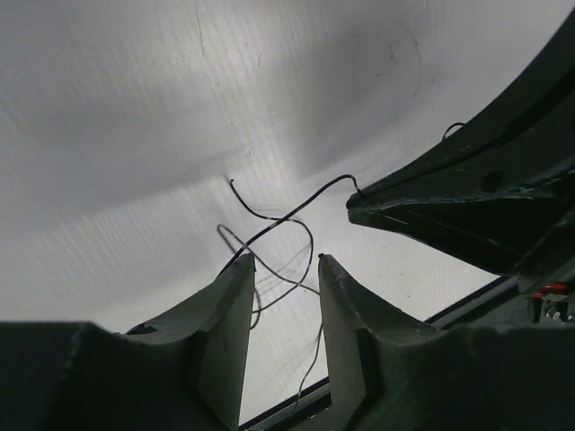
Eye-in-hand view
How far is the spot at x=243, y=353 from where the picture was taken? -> about 0.124 m
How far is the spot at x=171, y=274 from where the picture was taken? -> about 0.201 m
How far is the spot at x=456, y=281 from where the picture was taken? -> about 0.312 m
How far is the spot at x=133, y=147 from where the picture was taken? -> about 0.162 m
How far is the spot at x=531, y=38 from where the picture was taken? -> about 0.211 m
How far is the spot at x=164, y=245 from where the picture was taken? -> about 0.191 m
